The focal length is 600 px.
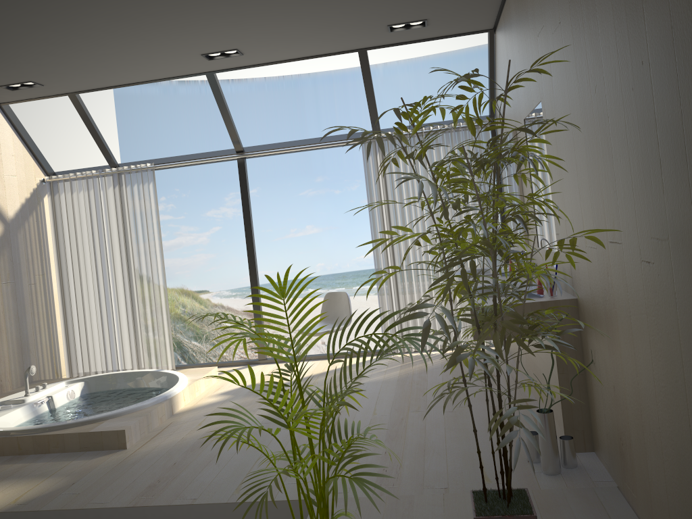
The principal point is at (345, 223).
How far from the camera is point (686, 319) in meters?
1.67

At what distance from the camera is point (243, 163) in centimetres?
594

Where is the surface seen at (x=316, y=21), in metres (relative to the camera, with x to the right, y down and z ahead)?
(-0.21, -1.46, 4.31)

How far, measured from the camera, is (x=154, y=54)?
466 cm

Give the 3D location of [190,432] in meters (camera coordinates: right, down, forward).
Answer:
(-1.04, 1.40, 4.00)

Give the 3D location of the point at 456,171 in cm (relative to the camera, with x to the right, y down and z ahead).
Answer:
(35, -16, 187)

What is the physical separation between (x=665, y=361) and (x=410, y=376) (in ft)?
10.3

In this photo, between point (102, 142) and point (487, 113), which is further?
point (487, 113)

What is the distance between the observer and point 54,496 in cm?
317

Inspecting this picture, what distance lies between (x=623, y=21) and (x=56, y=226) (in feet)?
18.8

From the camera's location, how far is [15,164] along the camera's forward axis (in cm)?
575

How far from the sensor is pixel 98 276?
604cm

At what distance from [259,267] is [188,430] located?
12.0 m

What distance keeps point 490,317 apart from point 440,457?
1358mm

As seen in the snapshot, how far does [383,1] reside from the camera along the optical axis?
13.3 ft

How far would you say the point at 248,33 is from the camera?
4.41 m

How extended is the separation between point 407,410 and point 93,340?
11.9 feet

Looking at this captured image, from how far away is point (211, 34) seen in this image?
171 inches

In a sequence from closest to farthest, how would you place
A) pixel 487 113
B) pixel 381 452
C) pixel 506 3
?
pixel 381 452 < pixel 506 3 < pixel 487 113

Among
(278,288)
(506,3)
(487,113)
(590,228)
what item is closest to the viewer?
(278,288)

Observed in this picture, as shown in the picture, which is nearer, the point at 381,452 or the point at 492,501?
the point at 492,501

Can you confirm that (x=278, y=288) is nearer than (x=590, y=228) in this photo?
Yes

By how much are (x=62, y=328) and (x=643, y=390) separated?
5629 mm
